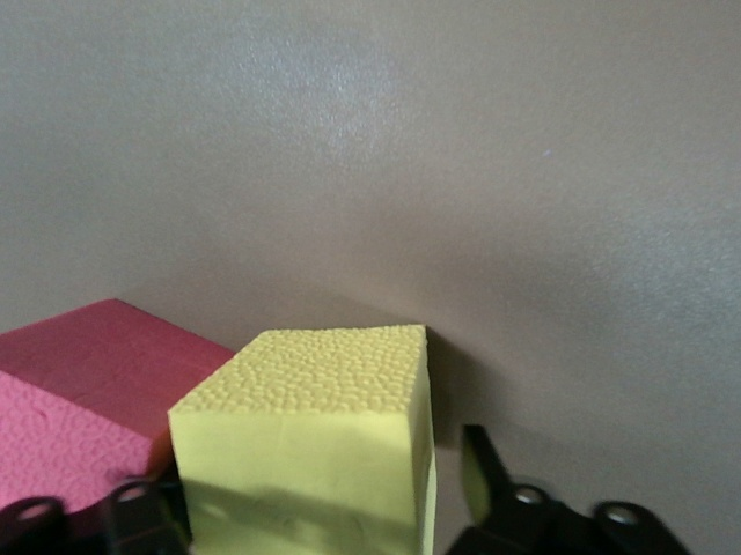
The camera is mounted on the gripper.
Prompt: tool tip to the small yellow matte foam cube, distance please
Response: 66mm

